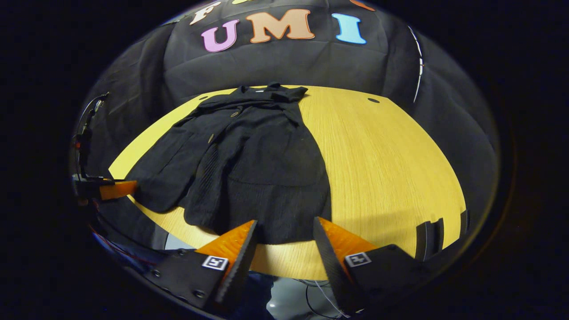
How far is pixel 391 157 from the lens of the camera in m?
0.199

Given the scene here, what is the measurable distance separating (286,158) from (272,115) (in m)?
0.156

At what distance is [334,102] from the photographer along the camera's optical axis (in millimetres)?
383

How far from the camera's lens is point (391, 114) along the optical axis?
34.0cm

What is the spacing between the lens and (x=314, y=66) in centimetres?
53.5

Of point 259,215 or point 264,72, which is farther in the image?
point 264,72

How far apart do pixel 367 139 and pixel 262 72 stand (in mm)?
717

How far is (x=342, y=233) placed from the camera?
0.102 metres

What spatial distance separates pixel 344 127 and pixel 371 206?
0.197 m

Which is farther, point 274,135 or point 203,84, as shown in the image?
point 203,84

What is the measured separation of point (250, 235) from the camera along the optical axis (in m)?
0.111

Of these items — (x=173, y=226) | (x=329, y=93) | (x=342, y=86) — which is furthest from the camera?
(x=342, y=86)

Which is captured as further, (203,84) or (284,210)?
(203,84)

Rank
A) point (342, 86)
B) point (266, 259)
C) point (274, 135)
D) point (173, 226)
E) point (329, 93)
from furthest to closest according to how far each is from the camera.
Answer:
point (342, 86)
point (329, 93)
point (274, 135)
point (173, 226)
point (266, 259)

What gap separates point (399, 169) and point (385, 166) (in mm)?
30

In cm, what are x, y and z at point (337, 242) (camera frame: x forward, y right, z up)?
(9.0, 4.1, -5.6)

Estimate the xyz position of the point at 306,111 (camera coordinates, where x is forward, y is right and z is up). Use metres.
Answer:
(0.332, 0.063, 0.176)

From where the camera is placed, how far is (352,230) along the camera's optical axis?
13.1 cm

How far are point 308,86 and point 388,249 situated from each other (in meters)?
0.714

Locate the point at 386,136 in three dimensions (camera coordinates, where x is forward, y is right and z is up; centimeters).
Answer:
(24.6, 22.5, 9.0)

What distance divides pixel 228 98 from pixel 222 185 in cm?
33.2

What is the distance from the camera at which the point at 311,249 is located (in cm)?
12.5

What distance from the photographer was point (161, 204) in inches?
6.49
